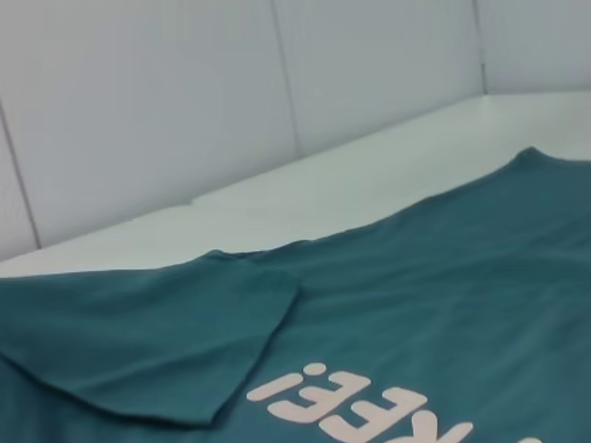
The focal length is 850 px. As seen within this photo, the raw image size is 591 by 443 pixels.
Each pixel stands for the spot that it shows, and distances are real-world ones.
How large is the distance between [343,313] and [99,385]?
6.53 inches

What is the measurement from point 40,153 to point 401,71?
1.864ft

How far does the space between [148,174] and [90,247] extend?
0.163 metres

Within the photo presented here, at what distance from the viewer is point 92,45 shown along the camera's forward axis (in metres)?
0.975

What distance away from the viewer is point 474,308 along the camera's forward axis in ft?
1.798

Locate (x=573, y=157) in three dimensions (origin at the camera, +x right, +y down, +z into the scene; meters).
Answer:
(0.292, -0.068, 0.892)

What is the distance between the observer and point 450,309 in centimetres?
55.3

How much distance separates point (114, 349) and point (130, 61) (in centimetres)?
54.7

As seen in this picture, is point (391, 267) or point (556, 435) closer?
point (556, 435)

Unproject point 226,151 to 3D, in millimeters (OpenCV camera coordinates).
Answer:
(-89, -90, 1103)

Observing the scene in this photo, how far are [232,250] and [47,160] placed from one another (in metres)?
0.288

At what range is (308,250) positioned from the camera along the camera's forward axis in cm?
73.0

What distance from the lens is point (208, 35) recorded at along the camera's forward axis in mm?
1065

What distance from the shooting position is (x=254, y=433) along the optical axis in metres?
0.441

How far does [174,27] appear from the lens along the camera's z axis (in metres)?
1.034

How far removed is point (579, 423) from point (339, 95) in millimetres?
865

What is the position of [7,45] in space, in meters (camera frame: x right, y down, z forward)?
(-0.304, -0.186, 0.917)

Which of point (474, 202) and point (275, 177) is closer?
point (474, 202)

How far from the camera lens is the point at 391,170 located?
3.285 ft

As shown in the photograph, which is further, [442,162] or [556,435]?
[442,162]

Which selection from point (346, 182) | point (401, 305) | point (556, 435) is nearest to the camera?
point (556, 435)

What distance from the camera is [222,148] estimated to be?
1098 millimetres

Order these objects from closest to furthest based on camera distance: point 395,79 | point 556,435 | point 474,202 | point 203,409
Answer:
point 556,435
point 203,409
point 474,202
point 395,79
